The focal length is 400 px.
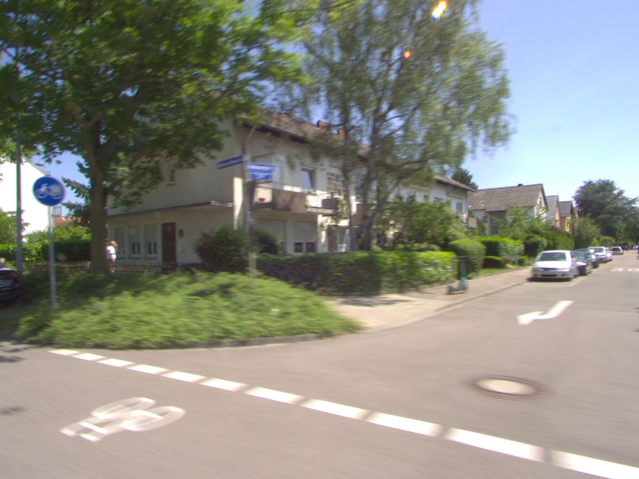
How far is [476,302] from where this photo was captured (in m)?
12.8

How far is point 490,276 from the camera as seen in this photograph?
21457 mm

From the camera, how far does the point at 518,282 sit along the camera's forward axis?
61.9 feet

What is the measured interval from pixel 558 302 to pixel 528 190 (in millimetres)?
54385

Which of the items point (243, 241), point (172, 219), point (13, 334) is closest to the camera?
point (13, 334)

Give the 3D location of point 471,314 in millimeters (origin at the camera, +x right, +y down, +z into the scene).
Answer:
(3856, 1832, 10296)

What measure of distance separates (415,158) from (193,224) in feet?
34.1

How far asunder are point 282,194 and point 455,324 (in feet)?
34.2

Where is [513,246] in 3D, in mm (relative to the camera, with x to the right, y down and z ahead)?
(13427, 469, 28192)

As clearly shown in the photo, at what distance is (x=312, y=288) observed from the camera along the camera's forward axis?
1214 centimetres

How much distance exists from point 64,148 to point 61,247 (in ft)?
48.8

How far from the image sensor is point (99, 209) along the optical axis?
431 inches

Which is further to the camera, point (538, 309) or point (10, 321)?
point (538, 309)

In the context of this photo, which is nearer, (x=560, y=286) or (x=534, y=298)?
(x=534, y=298)

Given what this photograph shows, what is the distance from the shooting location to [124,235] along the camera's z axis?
23.0 m

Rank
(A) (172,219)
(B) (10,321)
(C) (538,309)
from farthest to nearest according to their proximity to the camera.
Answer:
(A) (172,219) > (C) (538,309) > (B) (10,321)

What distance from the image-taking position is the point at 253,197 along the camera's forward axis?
8.21 meters

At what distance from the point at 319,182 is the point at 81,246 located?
14.4 meters

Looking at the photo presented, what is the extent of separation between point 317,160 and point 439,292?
6453 millimetres

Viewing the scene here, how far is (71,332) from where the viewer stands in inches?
265

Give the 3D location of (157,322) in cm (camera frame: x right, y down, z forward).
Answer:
(-288, 142, 690)

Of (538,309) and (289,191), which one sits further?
(289,191)

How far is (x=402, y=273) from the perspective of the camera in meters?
13.6
